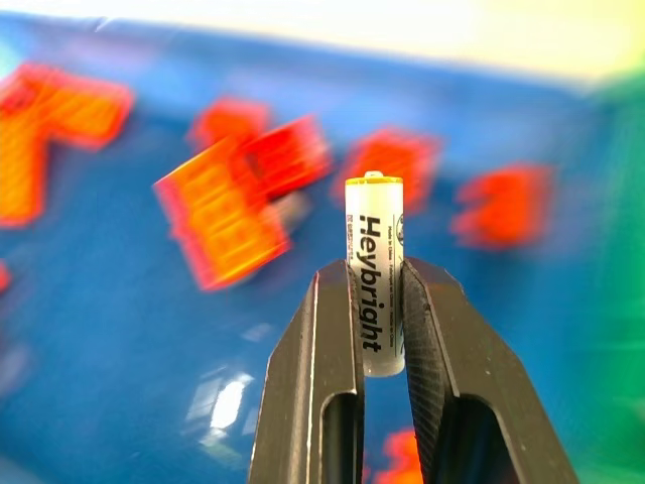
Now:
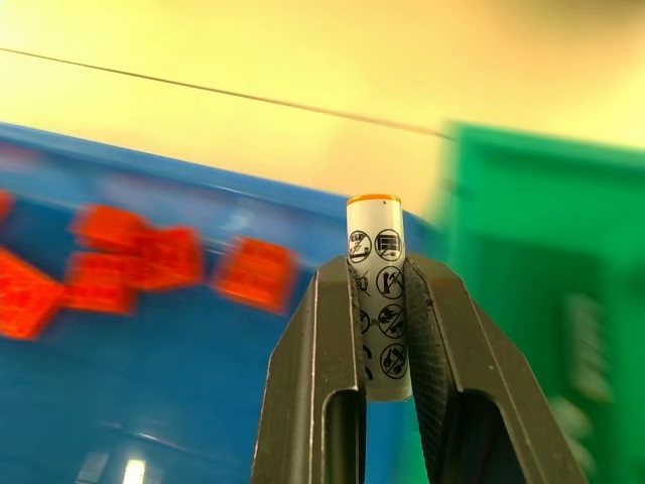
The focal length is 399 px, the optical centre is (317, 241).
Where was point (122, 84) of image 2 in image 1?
out of view
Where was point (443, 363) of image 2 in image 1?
on the gripper
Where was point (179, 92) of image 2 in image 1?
out of view
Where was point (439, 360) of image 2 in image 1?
on the gripper
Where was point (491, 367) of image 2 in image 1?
on the gripper
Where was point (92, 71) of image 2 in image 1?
out of view
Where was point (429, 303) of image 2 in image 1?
on the gripper
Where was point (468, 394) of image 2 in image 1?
on the gripper
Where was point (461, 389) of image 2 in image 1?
on the gripper
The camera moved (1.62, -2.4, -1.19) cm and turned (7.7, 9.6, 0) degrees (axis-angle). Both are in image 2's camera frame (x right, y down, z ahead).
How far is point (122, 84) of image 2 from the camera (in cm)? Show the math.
Same point in image 1: out of view, so can't triangulate
Estimated depth ≈ 29.0 cm
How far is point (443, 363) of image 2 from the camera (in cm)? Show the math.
Same point in image 1: it moves with the camera, so can't triangulate
Estimated depth ≈ 6.1 cm
